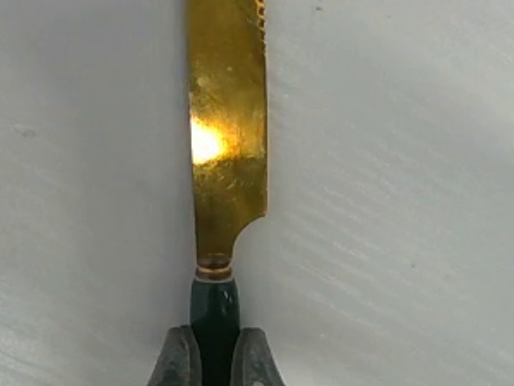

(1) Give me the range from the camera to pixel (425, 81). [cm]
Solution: The depth is 14.5 cm.
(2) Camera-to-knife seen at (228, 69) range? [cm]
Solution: 13.3 cm or so.
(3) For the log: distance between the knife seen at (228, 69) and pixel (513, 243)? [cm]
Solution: Roughly 7.6 cm in a straight line.
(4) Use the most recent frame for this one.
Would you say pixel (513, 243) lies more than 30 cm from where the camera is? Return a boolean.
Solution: false
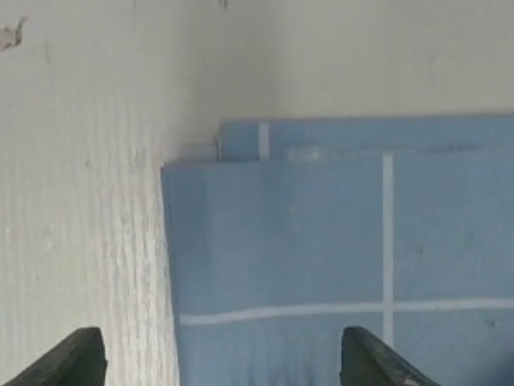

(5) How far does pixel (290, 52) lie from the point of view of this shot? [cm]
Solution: About 19.4 cm.
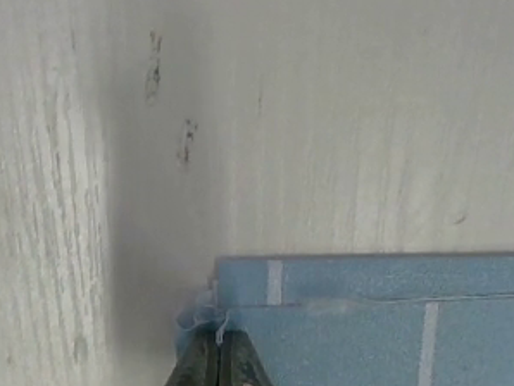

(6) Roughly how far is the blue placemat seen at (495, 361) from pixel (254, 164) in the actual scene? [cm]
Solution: Around 7.3 cm.
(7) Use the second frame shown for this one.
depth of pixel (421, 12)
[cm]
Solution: Estimated at 19.2 cm.
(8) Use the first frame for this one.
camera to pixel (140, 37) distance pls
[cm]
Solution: It's about 13.4 cm away.
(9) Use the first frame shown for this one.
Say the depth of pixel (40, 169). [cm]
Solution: 13.4 cm or so.
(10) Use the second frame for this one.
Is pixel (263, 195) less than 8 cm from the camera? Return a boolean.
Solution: false
